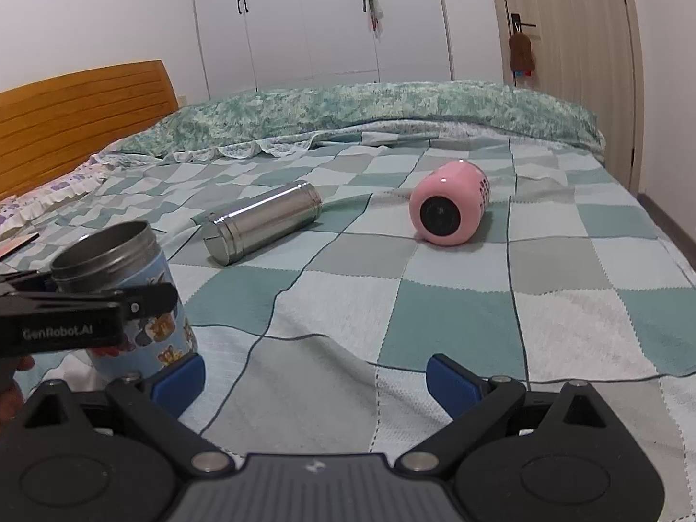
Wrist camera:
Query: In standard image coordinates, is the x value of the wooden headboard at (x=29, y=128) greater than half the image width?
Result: no
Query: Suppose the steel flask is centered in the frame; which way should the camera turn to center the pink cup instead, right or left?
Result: right
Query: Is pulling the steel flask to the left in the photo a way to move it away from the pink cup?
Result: yes
